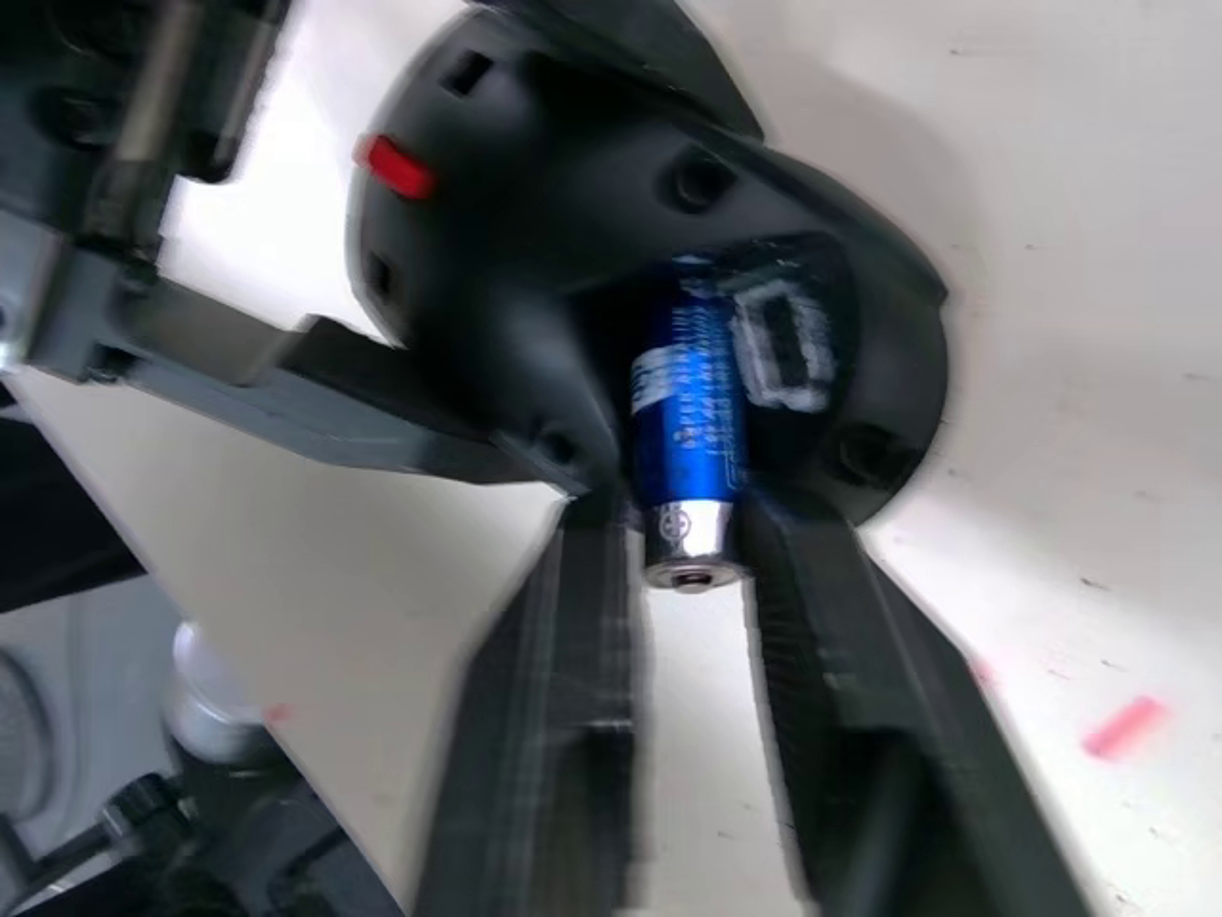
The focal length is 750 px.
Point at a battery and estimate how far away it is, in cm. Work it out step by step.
Pixel: (684, 373)
Opposite edges: (686, 258), (686, 591)
Apparent span = 591 − 258 = 333 px
Physical span ≈ 4.3 cm
Distance from the camera = focal length × physical span / apparent span = 750 × 4.3 / 333 = 9.7 cm
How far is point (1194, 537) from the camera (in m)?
0.095
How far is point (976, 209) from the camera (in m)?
0.101
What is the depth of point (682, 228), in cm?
9.4
